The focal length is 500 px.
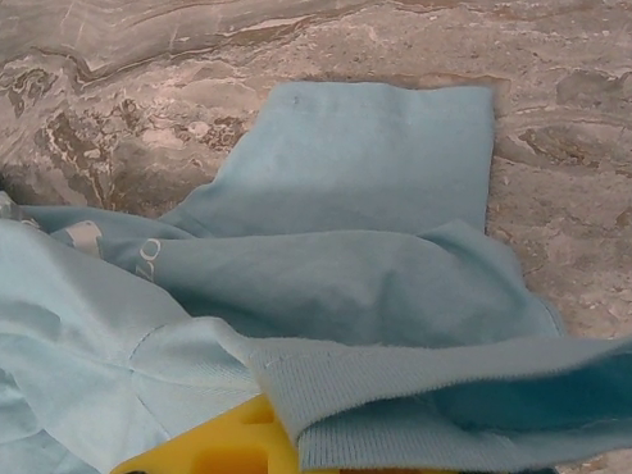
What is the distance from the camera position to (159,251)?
0.925ft

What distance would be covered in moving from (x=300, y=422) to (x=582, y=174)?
0.239 m

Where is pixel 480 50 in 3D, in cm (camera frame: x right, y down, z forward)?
(9.7, -11.1, 29.7)

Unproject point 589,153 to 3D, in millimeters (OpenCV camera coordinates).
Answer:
(140, -43, 259)

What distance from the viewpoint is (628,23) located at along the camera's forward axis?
0.274m

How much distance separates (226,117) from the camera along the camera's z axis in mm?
343

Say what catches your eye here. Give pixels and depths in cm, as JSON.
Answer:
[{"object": "t-shirt", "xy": [359, 174], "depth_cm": 29.4}, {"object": "table", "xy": [603, 72], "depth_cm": 27.0}]

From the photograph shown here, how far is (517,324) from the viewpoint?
0.727 feet

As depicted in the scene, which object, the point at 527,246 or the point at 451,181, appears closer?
the point at 527,246

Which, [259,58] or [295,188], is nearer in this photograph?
[295,188]

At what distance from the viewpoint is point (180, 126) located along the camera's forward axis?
1.163ft

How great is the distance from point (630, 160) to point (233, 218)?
21.5 cm

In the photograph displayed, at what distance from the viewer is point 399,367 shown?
0.075 metres

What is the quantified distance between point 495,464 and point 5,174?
442 mm

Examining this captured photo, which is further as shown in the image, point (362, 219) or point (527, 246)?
point (362, 219)

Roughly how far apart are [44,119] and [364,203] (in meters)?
0.293

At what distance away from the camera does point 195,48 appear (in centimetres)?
37.6

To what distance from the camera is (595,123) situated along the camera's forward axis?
0.263 m
